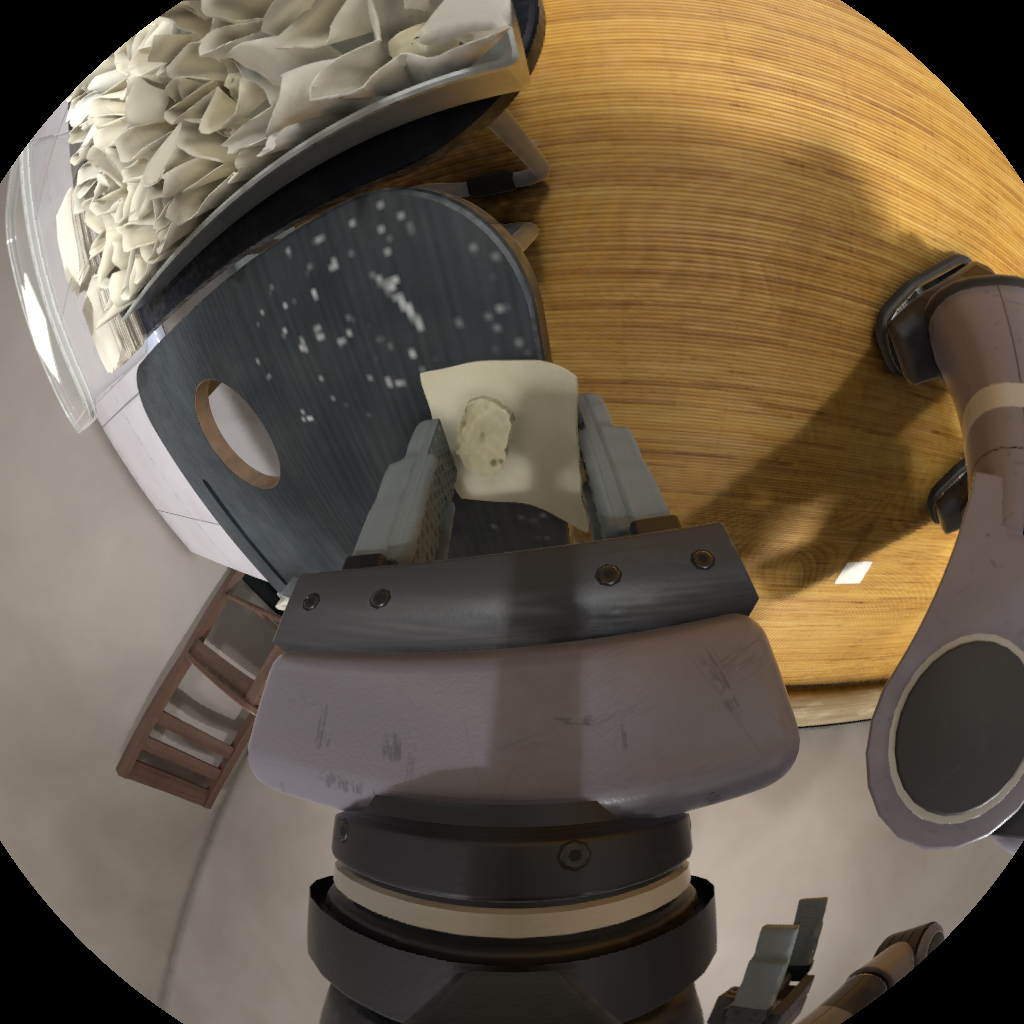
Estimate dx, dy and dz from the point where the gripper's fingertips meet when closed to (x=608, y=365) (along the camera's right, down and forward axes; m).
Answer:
(0.103, -0.124, 0.210)

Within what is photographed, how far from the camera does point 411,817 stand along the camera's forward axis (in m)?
0.03

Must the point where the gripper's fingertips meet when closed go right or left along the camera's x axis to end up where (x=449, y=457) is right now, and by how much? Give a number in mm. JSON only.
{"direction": "left", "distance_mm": 26}

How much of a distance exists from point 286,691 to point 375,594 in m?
0.03

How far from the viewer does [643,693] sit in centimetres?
4.4

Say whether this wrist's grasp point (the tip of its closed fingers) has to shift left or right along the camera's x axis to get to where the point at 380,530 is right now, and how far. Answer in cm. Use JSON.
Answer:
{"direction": "left", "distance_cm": 3.6}

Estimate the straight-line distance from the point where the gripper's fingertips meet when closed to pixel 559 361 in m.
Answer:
0.26

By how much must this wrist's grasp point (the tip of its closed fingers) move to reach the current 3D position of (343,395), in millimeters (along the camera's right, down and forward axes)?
(-77, -21, 0)

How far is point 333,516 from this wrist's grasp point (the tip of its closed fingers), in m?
0.14

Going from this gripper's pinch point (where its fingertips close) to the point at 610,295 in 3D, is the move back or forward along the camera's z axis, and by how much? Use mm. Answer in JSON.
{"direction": "forward", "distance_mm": 156}

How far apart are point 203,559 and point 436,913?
1.35 m

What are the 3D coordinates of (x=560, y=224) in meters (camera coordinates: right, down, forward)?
(0.045, -0.269, 0.268)

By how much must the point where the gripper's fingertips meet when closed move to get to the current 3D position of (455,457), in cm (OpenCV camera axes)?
(-2.5, 0.8, 0.8)

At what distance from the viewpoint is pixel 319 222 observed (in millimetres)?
93

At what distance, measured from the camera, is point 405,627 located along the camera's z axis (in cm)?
6.1

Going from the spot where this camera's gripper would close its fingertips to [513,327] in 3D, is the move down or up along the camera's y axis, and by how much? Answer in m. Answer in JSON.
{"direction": "up", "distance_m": 0.029}

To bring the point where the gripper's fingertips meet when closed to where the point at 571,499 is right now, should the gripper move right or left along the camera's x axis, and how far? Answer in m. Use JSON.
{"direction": "right", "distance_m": 0.023}

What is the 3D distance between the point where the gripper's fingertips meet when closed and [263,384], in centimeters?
13.8

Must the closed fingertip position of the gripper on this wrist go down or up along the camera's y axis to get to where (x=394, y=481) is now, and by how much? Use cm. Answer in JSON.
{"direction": "down", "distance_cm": 2.2}

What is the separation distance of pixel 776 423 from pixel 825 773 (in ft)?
3.75
